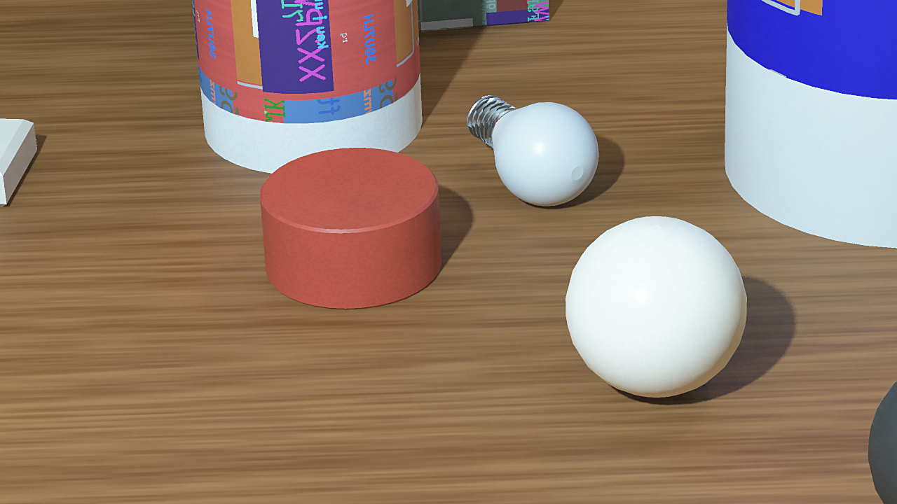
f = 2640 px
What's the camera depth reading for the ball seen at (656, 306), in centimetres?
56.1 cm
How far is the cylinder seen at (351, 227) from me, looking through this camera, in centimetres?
61.4 cm
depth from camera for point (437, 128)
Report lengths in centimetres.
70.5 cm
